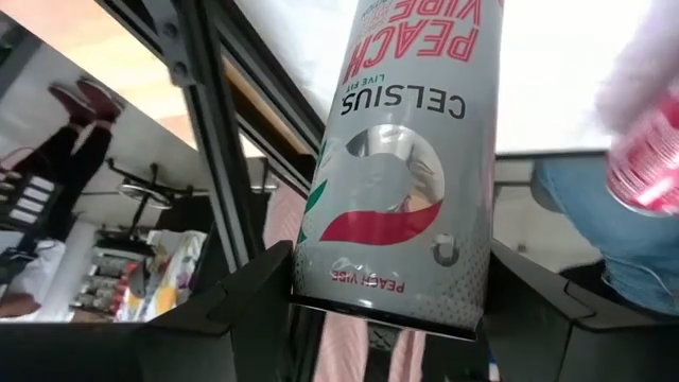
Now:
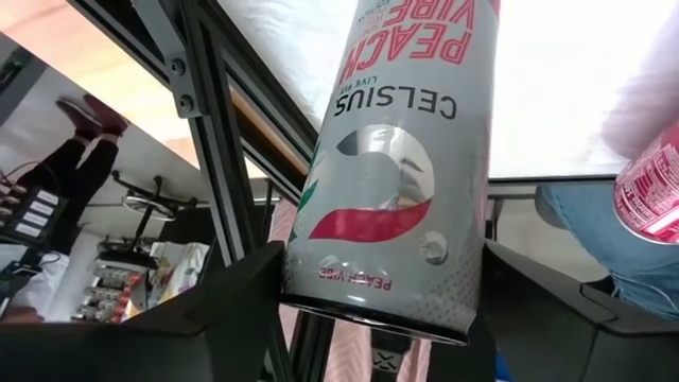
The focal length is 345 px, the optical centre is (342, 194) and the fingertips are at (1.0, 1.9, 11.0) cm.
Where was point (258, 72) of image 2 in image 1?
[252, 43]
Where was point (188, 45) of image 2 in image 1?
[180, 10]
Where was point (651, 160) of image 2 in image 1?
[643, 130]
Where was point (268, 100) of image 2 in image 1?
[263, 73]
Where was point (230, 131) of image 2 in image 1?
[225, 106]
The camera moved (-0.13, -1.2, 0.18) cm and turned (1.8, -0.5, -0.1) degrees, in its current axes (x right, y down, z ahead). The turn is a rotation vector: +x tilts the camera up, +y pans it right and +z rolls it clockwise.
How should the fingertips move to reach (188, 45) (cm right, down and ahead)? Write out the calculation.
In image 1: (180, 10)
Lens distortion: small
Corrected for the turn = (180, 10) rotated by (-1.8, 0.5, 0.1) degrees = (187, 24)
Shift in y = 24 − 45 = -21 px
Pixels from centre = 24 − 194 = -170 px
Depth = (focal length × move down − pixels from centre × move ahead) ÷ shift = (345 × (-1.2) − (-170) × 0.18) ÷ (-21) = (-414 − (-30.6)) ÷ (-21) = -383.4 ÷ (-21) = 18.3 cm
Right of the camera ≈ -8.2 cm
Down from the camera ≈ -8.0 cm
From the fingertips = (right, down, depth) − fingertips = (-8.2, -8.0, 18.3) − (1.0, 1.9, 11.0) = (-9.2, -9.9, 7.3) cm
Is that point where the fingertips would close? no
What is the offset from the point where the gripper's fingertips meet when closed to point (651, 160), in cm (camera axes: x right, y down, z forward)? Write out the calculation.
In image 1: (643, 130)
Lens distortion: small
Corrected for the turn = (643, 130) rotated by (-1.8, 0.5, 0.1) degrees = (647, 141)
Shift in y = 141 − 160 = -19 px
Pixels from centre = 141 − 194 = -53 px
Depth = (focal length × move down − pixels from centre × move ahead) ÷ shift = (345 × (-1.2) − (-53) × 0.18) ÷ (-19) = (-414 − (-9.54)) ÷ (-19) = -404.46 ÷ (-19) = 21.3 cm
Right of the camera ≈ 19.4 cm
Down from the camera ≈ -2.1 cm
From the fingertips = (right, down, depth) − fingertips = (19.4, -2.1, 21.3) − (1.0, 1.9, 11.0) = (18.4, -4.0, 10.3) cm
Is that point where the fingertips would close? no
